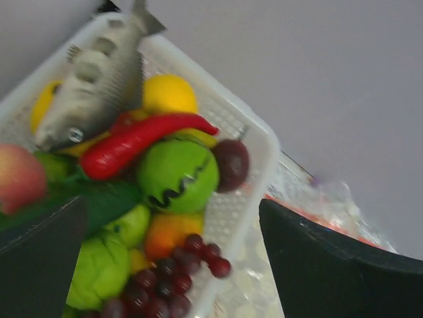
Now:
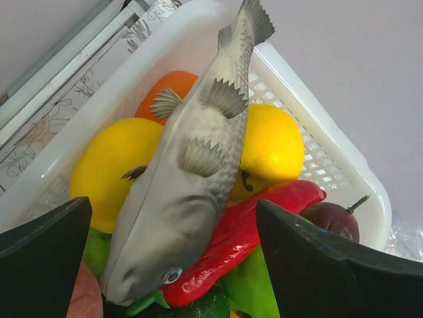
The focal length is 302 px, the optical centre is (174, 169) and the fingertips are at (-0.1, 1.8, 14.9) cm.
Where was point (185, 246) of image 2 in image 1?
[79, 113]
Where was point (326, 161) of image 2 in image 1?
[220, 110]
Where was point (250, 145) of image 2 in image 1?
[151, 93]
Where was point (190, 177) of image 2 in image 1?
[84, 82]
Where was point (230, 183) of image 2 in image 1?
[112, 91]
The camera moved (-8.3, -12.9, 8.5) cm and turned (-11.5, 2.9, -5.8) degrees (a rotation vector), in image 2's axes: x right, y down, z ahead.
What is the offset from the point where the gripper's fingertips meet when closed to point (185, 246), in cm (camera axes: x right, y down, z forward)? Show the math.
Match in image 1: (79, 113)
Lens distortion: small
Corrected for the turn = (79, 113) rotated by (11.5, -2.9, 5.8) degrees = (65, 34)
Disparity in y = 34 − 246 = -212 px
Pixels from centre = 34 − 169 = -135 px
Depth = (focal length × move down − pixels from centre × move ahead) / disparity = (302 × (-12.9) − (-135) × 8.5) / (-212) = (-3895.8 − (-1147.5)) / (-212) = -2748.3 / (-212) = 13.0 cm
Right of the camera = (x − centre x) × depth / focal length = (185 − 174) × 13.0 / 302 = 0.5 cm
Down from the camera = (y − centre y) × depth / focal length = (246 − 169) × 13.0 / 302 = 3.3 cm
Offset = (right, down, depth) − fingertips = (0.5, 3.3, 13.0) − (-0.1, 1.8, 14.9) = (0.6, 1.5, -1.9) cm
If I closed now, would that point be between the fingertips? yes
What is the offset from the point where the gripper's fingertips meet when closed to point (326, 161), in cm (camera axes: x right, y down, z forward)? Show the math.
Match in image 1: (220, 110)
Lens distortion: small
Corrected for the turn = (220, 110) rotated by (11.5, -2.9, 5.8) degrees = (216, 49)
Disparity in y = 49 − 161 = -112 px
Pixels from centre = 49 − 169 = -120 px
Depth = (focal length × move down − pixels from centre × move ahead) / disparity = (302 × (-12.9) − (-120) × 8.5) / (-112) = (-3895.8 − (-1020)) / (-112) = -2875.8 / (-112) = 25.7 cm
Right of the camera = (x − centre x) × depth / focal length = (326 − 174) × 25.7 / 302 = 12.9 cm
Down from the camera = (y − centre y) × depth / focal length = (161 − 169) × 25.7 / 302 = -0.7 cm
Offset = (right, down, depth) − fingertips = (12.9, -0.7, 25.7) − (-0.1, 1.8, 14.9) = (13.0, -2.5, 10.8) cm
If I closed now, would that point be between the fingertips? no
